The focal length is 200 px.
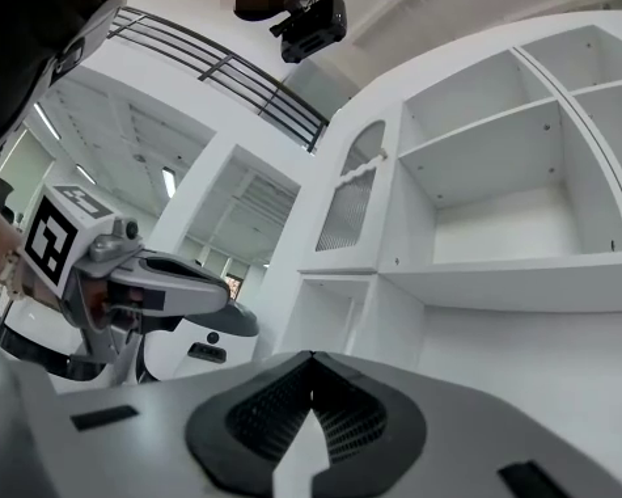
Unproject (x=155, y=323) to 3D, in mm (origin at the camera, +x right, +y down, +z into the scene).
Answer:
(-167, 78, 172)

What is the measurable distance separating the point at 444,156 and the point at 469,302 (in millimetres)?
347

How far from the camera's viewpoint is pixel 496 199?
417 millimetres

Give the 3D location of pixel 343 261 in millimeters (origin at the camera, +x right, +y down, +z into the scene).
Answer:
(76, 28, 449)

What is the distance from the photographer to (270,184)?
237.4 centimetres

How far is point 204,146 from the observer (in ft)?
7.122

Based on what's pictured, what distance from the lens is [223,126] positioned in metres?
1.624

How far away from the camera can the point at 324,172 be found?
164.1cm

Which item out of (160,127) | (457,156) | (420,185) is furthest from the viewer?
(160,127)

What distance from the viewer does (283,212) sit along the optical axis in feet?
10.013

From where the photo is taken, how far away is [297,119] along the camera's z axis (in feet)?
8.068

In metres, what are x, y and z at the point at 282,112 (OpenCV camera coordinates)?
(-0.390, -1.819, 2.325)

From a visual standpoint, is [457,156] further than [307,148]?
No

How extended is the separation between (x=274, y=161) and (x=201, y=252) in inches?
207.90

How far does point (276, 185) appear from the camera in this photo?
220.9 cm

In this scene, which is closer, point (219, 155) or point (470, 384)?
point (470, 384)

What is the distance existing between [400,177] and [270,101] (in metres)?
2.583

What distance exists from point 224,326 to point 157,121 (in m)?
2.712

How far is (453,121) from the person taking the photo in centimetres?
54.5

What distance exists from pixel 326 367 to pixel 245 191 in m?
2.944

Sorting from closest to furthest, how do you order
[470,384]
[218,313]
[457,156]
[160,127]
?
[470,384] < [457,156] < [218,313] < [160,127]

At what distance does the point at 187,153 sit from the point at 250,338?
9.109ft

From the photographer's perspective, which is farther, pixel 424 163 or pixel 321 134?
pixel 321 134
